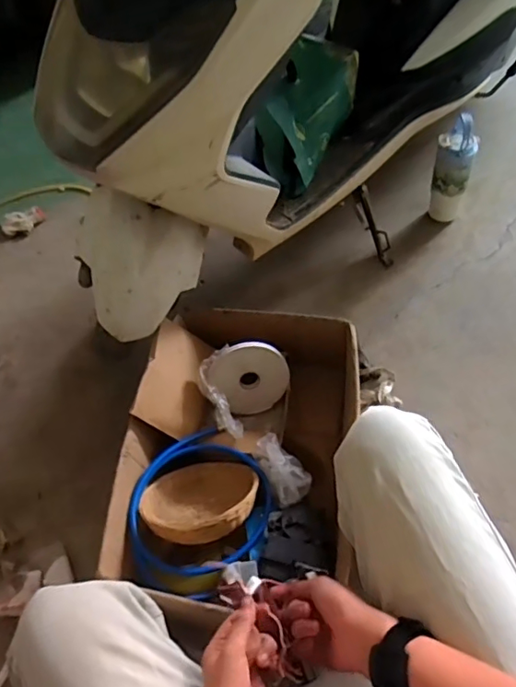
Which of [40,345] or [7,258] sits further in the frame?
[7,258]

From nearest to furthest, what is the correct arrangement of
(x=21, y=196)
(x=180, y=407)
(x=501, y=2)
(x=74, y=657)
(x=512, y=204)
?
1. (x=74, y=657)
2. (x=180, y=407)
3. (x=501, y=2)
4. (x=512, y=204)
5. (x=21, y=196)

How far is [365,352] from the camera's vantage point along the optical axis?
1220 mm

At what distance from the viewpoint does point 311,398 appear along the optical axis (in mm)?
1111

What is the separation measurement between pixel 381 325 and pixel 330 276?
199mm

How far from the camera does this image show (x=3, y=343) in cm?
132.8

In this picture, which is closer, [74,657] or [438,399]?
[74,657]

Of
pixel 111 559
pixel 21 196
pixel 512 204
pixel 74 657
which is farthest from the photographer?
pixel 21 196

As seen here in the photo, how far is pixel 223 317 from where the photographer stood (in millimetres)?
1099

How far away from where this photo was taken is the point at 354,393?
0.967m

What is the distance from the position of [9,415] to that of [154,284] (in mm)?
520

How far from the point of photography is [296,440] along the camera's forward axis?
1.138m

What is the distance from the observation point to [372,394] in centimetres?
111.3

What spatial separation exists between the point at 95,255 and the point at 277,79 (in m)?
0.500

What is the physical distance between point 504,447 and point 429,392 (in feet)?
0.576

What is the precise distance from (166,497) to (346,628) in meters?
0.562

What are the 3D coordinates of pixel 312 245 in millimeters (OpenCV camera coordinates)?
(141, -252, 1376)

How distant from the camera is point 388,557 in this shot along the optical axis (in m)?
0.520

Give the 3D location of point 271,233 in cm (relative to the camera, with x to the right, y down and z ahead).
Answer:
(2.7, -22.5, 109.7)

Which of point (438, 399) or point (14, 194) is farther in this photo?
point (14, 194)

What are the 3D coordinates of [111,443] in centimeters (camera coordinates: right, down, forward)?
(-30.2, 20.6, 110.7)

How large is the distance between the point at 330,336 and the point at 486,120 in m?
1.035

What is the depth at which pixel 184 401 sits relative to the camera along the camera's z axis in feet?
3.421
